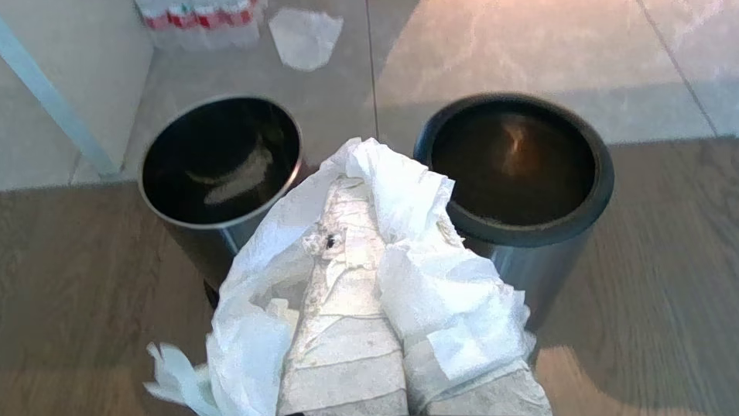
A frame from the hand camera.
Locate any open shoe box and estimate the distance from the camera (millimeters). I can't see the open shoe box here.
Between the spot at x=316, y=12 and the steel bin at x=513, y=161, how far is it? Going straight from the steel bin at x=513, y=161 to the spot at x=316, y=12 covers 772 mm.
